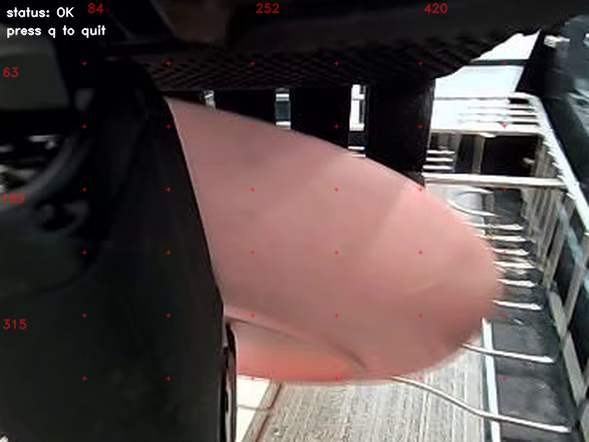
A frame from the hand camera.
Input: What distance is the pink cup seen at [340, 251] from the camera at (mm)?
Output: About 96 mm.
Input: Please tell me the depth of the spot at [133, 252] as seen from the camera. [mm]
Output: About 55 mm.
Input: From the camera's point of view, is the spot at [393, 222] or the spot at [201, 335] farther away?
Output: The spot at [393, 222].
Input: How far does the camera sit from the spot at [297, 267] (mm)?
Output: About 96 mm.
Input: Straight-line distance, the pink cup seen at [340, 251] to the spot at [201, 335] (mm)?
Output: About 37 mm.
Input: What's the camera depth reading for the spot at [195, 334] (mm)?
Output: About 67 mm.
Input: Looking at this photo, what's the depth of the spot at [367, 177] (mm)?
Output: About 99 mm.
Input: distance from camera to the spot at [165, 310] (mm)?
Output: About 61 mm.
